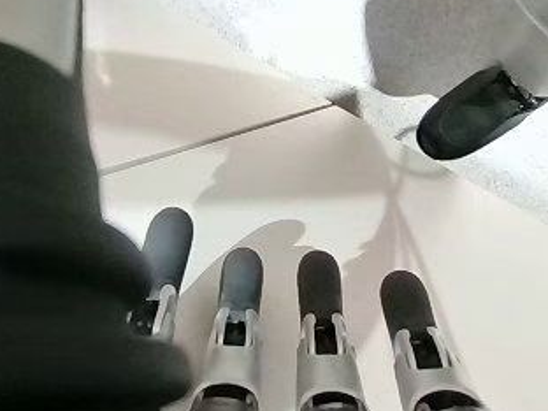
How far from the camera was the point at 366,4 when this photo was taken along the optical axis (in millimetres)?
559

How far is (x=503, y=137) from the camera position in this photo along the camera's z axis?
1.854ft

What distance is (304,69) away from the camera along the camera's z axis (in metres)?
0.581

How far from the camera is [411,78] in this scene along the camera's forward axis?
562 mm

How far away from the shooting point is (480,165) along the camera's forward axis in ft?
1.886

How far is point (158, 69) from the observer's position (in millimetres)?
316

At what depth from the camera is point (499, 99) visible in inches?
21.11

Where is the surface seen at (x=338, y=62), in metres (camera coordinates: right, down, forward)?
(0.068, -0.152, 0.573)

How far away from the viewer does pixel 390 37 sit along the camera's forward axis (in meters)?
0.560

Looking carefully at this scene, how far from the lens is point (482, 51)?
54.2 cm

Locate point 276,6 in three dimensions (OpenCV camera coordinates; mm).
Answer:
(3, -215, 578)
